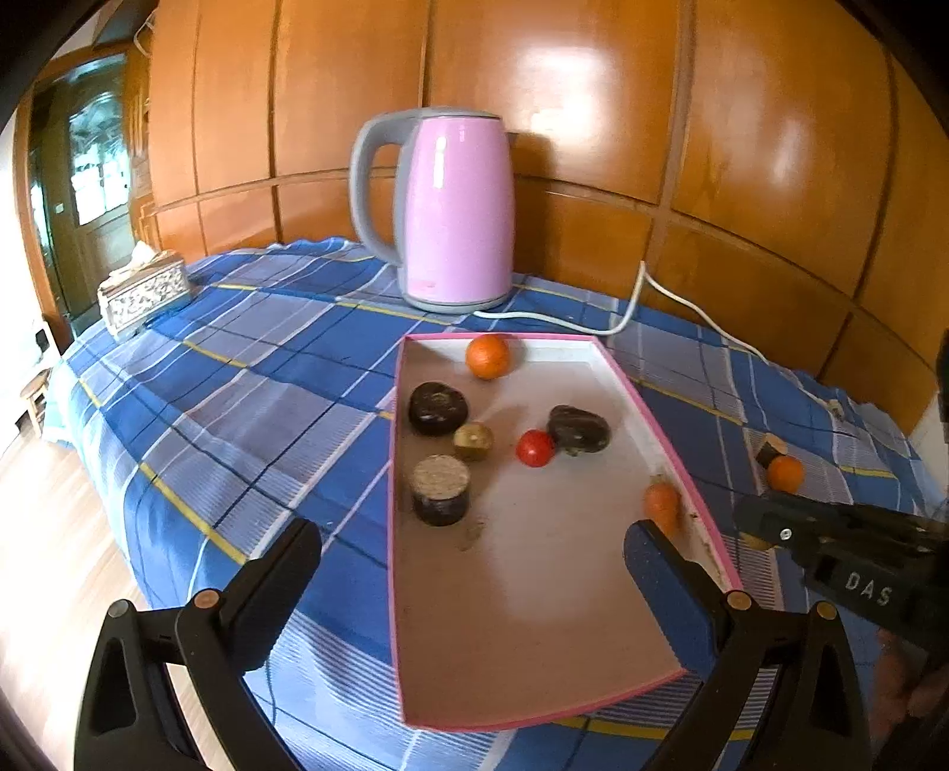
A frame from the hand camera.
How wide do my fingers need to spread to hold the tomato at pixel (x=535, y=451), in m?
0.025 m, roughly.
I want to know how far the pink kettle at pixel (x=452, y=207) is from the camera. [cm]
Somewhere near 34.5 cm.
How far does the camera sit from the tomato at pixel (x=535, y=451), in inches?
Maybe 9.3 in.
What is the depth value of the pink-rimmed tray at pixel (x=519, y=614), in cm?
Looks like 17.2 cm.
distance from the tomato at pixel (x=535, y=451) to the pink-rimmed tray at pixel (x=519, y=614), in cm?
Straight line: 10.6 cm.
